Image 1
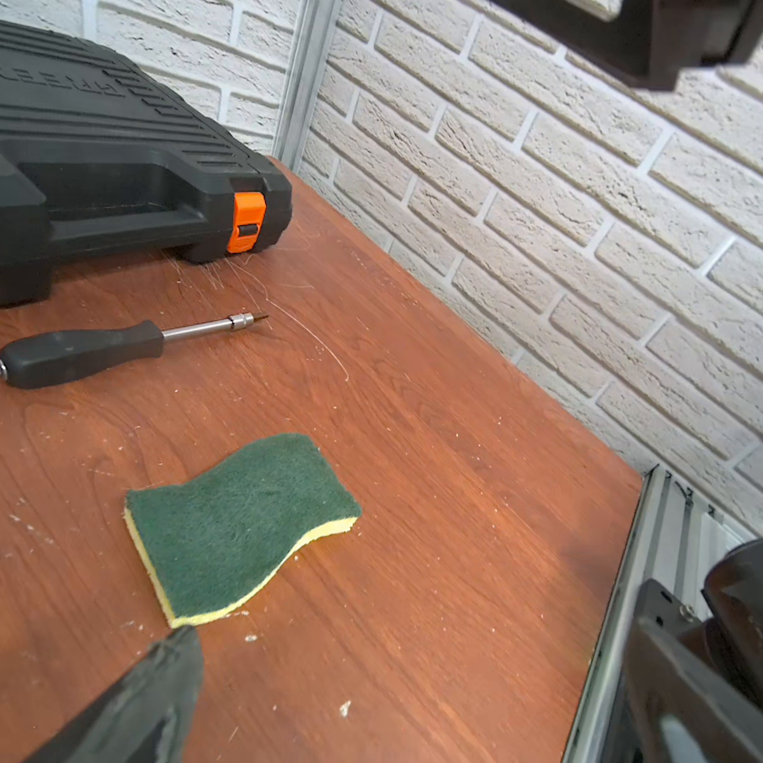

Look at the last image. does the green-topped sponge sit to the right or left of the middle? left
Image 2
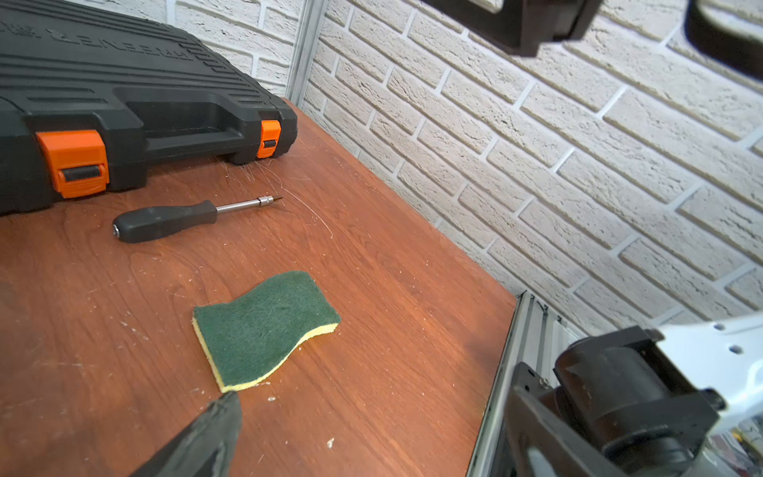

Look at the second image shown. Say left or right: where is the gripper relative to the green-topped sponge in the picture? right
